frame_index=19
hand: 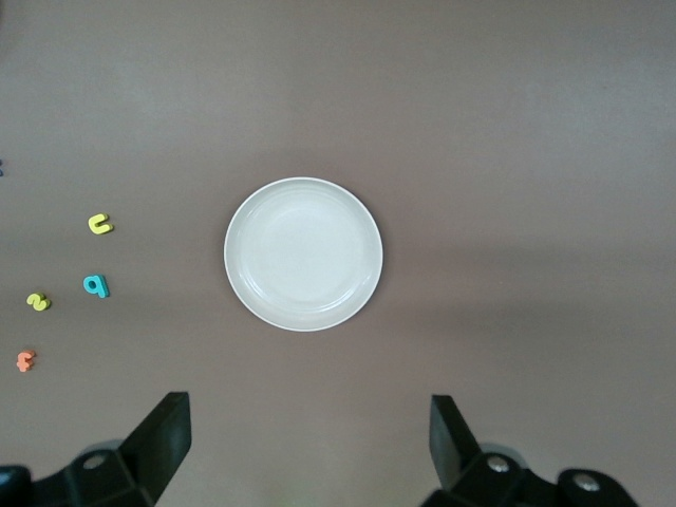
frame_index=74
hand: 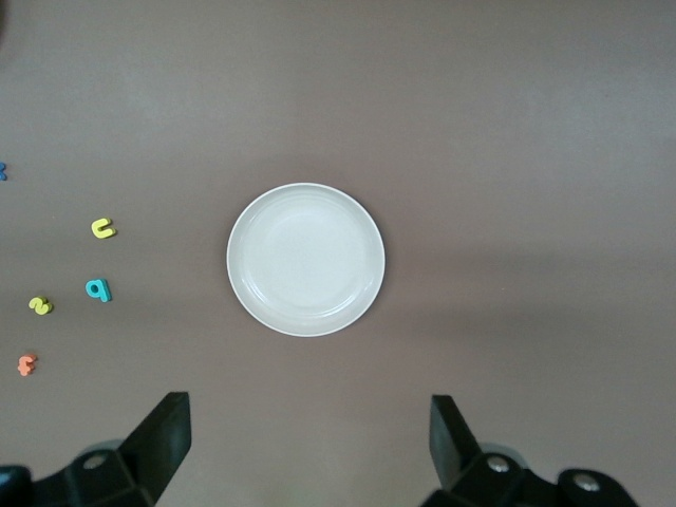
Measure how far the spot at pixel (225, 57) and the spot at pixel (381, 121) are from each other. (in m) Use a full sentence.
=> Taking depth into account, the spot at pixel (225, 57) and the spot at pixel (381, 121) are 0.202 m apart.
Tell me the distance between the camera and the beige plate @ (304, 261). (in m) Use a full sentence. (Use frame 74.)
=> The estimated depth of the beige plate @ (304, 261) from the camera is 0.535 m.
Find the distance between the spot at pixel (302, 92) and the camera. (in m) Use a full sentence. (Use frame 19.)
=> The spot at pixel (302, 92) has a depth from the camera of 0.491 m.
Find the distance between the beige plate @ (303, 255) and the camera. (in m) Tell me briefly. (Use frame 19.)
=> The beige plate @ (303, 255) sits 0.533 m from the camera.
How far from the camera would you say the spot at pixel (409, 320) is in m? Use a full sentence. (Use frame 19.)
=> The z-distance from the camera to the spot at pixel (409, 320) is 0.553 m.
